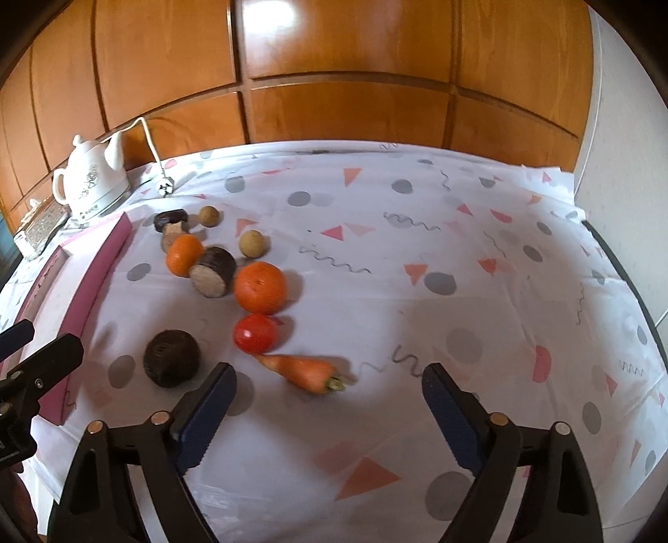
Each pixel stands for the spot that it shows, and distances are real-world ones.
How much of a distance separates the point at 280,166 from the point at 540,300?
1.331 ft

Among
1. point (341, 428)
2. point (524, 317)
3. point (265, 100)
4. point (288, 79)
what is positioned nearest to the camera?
point (341, 428)

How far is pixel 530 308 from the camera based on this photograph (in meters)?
0.184

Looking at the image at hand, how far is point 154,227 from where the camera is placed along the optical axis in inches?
9.97

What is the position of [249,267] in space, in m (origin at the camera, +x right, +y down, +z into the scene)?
(-0.057, -0.017, 0.179)

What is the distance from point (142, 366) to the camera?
0.153m

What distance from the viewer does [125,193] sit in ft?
1.269

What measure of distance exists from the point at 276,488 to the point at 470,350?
15.7 cm

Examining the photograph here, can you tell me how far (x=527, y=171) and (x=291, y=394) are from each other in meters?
0.549

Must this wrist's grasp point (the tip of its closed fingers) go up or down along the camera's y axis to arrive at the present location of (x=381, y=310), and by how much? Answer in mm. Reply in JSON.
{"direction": "up", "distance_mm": 22}

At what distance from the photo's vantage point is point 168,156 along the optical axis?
43.0 centimetres

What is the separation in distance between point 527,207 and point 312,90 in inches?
16.18

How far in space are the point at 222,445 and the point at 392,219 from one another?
0.268 metres

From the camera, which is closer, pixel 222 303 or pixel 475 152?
pixel 222 303

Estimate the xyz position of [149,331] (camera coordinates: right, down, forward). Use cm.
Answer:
(-14.9, 3.3, 17.5)

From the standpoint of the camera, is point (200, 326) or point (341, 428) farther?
point (200, 326)

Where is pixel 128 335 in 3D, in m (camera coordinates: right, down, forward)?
(-0.172, 0.038, 0.170)

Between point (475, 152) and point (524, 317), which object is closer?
point (524, 317)

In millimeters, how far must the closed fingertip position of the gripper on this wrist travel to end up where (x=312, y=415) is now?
38

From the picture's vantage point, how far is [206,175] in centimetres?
39.4

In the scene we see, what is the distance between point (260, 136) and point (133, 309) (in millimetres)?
392

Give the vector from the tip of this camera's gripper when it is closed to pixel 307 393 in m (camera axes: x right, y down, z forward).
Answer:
(-0.014, 0.025, 0.018)

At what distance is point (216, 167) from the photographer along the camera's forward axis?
1.346 feet

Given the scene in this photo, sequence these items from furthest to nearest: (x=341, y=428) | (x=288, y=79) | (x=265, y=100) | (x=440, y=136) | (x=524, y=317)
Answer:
(x=440, y=136) > (x=265, y=100) > (x=288, y=79) > (x=524, y=317) > (x=341, y=428)

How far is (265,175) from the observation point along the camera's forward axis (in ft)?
1.041

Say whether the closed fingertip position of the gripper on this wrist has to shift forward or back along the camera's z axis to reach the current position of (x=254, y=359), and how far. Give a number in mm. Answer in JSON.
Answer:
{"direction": "forward", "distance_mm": 34}

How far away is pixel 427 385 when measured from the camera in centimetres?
10.2
